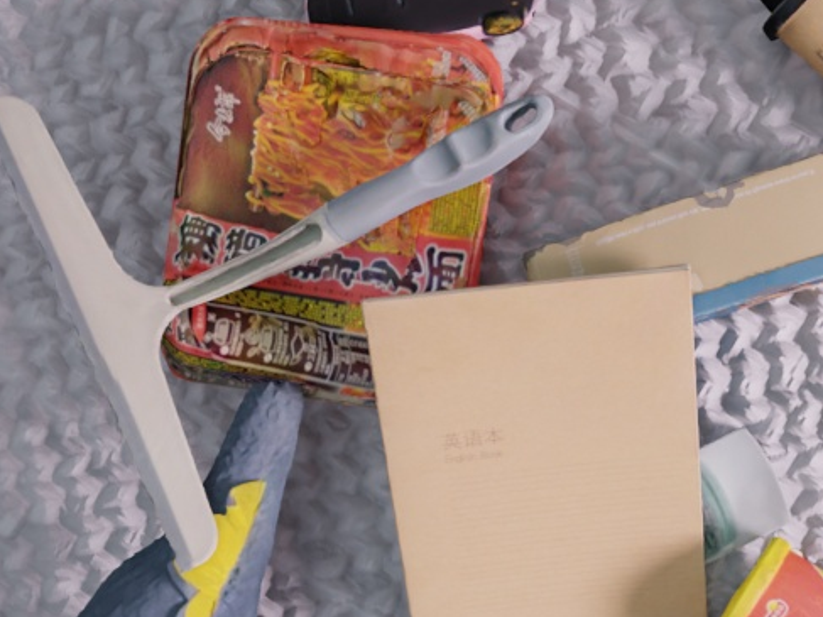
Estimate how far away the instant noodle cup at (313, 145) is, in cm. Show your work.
Edges: (333, 27), (333, 399)
True span ≈ 18.9 cm
Apparent span = 399 − 27 = 372 px
Focal length ≈ 1550 px
Depth = focal length × true span / apparent span = 1550 × 18.9 / 372 = 78.7 cm
